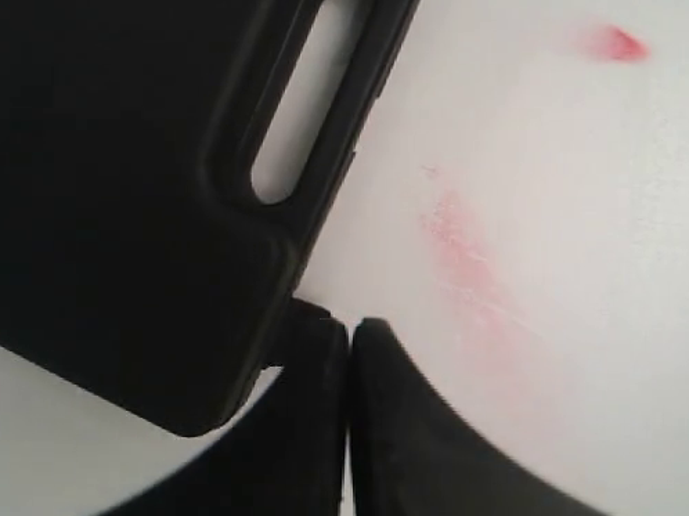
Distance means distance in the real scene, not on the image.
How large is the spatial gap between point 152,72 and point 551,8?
6.53 inches

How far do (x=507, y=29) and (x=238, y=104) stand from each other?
0.395 feet

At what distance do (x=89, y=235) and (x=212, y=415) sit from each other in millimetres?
81

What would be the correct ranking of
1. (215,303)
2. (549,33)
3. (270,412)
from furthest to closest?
(549,33) → (215,303) → (270,412)

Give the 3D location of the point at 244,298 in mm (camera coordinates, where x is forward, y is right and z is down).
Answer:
(249, -36, 14)

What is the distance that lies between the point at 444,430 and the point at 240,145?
200 mm

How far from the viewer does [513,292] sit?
0.291 m

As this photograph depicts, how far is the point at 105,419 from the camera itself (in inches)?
12.36

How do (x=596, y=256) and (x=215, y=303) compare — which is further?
(x=596, y=256)

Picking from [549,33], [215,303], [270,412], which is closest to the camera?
[270,412]

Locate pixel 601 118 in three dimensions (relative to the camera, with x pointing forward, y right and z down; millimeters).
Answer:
(283, 107, -58)

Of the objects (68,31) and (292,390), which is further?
(68,31)

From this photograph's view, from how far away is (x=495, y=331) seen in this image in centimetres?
29.3

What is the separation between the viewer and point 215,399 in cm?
25.1

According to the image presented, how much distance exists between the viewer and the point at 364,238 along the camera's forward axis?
11.68 inches

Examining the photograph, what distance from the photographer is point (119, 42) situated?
0.250 meters

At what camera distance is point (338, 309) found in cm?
30.0

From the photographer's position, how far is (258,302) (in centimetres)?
24.8

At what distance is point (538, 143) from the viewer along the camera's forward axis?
0.287 metres

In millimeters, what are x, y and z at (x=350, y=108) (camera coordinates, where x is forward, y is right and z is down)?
(261, 2, -58)

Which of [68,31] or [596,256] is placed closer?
[68,31]

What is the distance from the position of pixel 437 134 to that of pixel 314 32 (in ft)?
0.229

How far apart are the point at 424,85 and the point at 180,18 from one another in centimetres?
10.5
